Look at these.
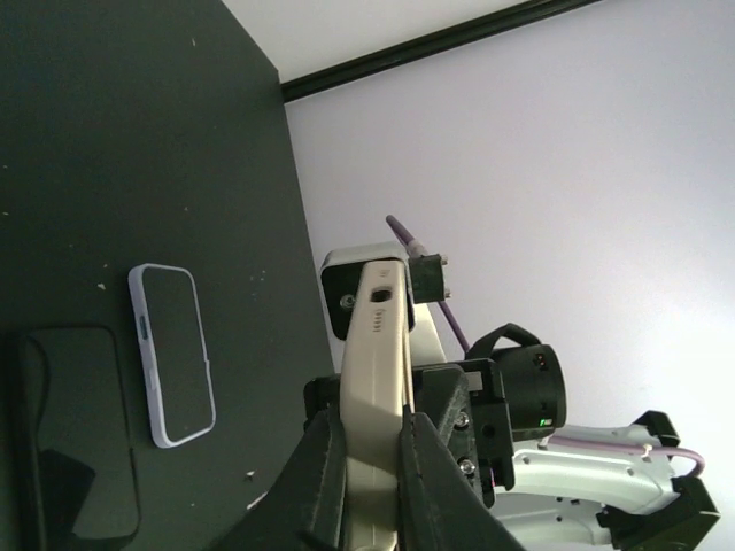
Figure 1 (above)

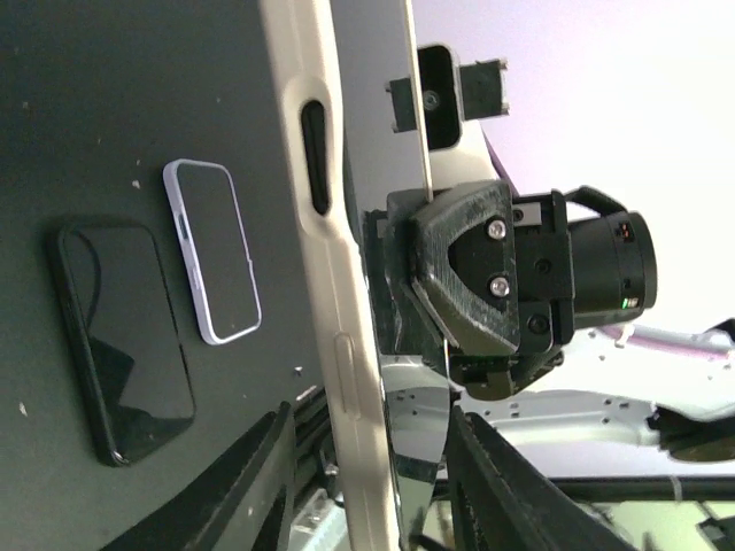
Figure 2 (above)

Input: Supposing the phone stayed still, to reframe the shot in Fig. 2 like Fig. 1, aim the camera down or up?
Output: up
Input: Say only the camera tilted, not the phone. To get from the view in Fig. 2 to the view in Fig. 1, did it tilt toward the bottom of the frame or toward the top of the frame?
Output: toward the top of the frame
